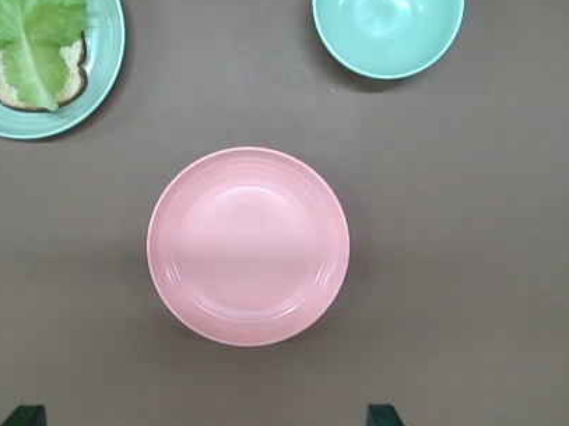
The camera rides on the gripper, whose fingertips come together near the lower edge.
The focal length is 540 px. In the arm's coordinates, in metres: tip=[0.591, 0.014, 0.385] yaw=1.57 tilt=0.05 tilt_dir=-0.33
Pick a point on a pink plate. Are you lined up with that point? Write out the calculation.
Pink plate: pixel (248, 235)
Spot straight below the gripper: (238, 222)
Error right in the picture ≈ 0.010 m
Error up in the picture ≈ -0.014 m
Picture right, in the arm's axes = (cos(yaw), sin(yaw)) = (cos(1.57), sin(1.57)) = (0.001, 1.000)
Picture up, in the arm's axes = (-sin(yaw), cos(yaw)) = (-1.000, 0.001)
Move = error right × picture right + error up × picture up = 0.010 × (0.001, 1.000) + (-0.014) × (-1.000, 0.001) = (0.014, 0.010) m
Target = tip + move = (0.591, 0.014) + (0.014, 0.010) = (0.605, 0.024) m
Length of the move = √(0.014² + 0.010²) = 0.017 m
Lined up (within 0.02 m)? 0.017 < 0.02, so yes
